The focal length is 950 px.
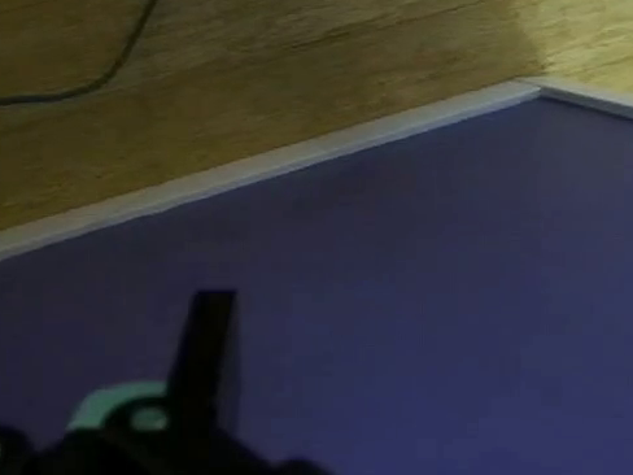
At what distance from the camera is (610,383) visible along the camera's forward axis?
23.18 inches

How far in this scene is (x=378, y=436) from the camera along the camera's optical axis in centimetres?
59.2

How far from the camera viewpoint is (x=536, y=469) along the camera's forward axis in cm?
52.5

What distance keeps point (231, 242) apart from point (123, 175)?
310 millimetres

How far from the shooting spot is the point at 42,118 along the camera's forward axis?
48.92 inches

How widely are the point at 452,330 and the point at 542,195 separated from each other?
0.294 meters

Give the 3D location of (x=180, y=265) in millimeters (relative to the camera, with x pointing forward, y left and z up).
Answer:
(1007, 143, -29)

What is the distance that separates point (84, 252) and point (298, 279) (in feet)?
1.169

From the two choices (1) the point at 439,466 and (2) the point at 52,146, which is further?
(2) the point at 52,146

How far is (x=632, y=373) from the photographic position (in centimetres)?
59.6

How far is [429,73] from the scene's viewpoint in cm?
138.0

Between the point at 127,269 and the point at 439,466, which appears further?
the point at 127,269

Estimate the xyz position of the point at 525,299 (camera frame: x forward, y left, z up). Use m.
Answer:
(0.735, -0.162, -0.047)

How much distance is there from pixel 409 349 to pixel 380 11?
753 mm

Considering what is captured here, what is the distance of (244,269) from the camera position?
95.1 centimetres

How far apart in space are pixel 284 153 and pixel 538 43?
426 millimetres

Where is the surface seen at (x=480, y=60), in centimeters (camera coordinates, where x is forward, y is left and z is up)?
(139.7, -24.1, 26.1)

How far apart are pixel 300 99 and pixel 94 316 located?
20.94 inches

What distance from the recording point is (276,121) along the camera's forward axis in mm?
1334

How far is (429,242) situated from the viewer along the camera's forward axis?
903 mm
